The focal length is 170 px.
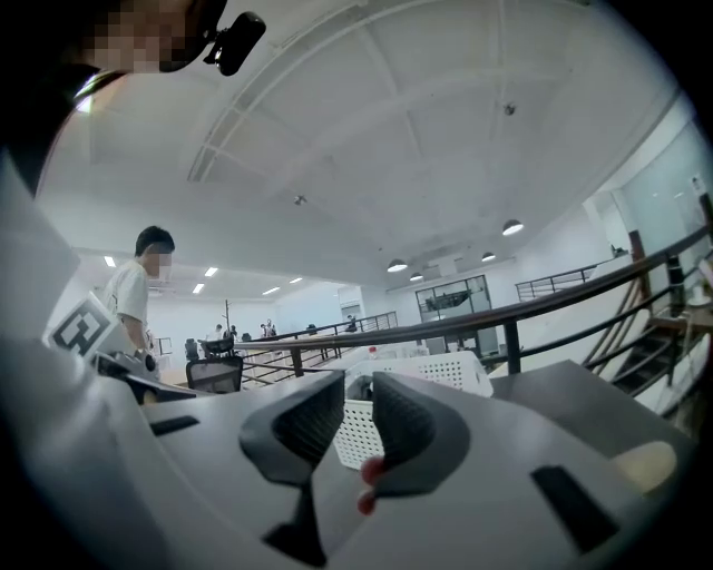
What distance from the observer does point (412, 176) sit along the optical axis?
2928mm

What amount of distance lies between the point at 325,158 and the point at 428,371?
309.2 cm

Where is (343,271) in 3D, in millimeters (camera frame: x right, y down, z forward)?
(-392, -487, 4660)

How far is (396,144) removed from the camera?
224.6 cm

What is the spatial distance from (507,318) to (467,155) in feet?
11.479

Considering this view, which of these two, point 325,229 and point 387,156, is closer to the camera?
point 387,156

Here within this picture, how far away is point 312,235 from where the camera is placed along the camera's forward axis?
3694 millimetres

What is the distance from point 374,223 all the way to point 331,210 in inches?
48.46

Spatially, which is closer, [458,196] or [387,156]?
[387,156]

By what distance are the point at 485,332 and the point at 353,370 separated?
812.2cm

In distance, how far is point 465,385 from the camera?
389 millimetres

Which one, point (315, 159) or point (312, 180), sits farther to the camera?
point (312, 180)

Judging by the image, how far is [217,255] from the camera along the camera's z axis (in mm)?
2137

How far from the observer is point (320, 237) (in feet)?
12.709

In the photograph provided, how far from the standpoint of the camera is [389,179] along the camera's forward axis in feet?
9.758

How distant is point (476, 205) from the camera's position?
11.987 ft

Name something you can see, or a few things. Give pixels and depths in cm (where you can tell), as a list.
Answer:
- person (134, 297)
- basket (436, 370): 43.8 cm

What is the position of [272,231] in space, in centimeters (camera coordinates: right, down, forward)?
(-161.3, -109.1, 289.9)
